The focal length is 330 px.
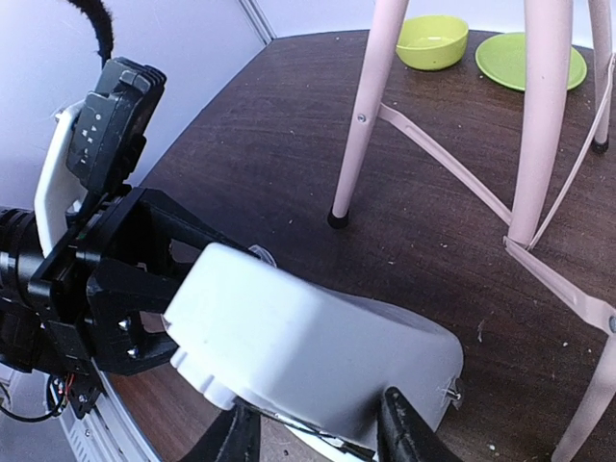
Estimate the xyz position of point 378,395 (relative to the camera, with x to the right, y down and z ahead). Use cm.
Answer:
(2.0, 5.1, 9.0)

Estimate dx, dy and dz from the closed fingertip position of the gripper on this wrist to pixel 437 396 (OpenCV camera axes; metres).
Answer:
(0.067, 0.037, 0.062)

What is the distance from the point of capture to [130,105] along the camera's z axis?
100 millimetres

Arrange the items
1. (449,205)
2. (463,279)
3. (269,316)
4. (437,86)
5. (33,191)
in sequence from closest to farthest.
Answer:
(269,316), (463,279), (449,205), (437,86), (33,191)

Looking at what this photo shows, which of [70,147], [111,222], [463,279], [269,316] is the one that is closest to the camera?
[269,316]

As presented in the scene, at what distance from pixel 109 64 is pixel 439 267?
0.848 ft

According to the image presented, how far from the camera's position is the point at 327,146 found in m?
0.39

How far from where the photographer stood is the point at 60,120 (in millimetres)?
97

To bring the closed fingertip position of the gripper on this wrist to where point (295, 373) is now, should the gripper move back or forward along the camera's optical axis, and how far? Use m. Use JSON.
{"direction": "back", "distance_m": 0.027}

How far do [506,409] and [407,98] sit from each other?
354mm

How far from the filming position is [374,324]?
0.279ft

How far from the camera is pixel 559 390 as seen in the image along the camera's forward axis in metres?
0.16

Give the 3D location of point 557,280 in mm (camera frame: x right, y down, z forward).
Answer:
(108, 23, 115)

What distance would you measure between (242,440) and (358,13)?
26.56 inches

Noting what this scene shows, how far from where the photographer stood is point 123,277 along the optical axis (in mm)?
120

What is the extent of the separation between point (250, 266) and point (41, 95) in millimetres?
605

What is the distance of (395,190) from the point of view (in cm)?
31.4

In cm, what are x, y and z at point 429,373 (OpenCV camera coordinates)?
(5.3, 6.6, 13.2)

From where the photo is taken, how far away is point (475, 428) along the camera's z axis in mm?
178

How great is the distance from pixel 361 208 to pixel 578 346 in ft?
0.76

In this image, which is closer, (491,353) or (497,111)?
(491,353)

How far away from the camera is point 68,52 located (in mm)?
403

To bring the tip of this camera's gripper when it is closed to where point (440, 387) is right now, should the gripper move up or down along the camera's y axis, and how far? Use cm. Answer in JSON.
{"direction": "down", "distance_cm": 3.2}

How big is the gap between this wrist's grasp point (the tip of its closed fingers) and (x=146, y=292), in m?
0.08

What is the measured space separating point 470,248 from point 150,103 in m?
0.25

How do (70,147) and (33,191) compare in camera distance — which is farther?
(33,191)
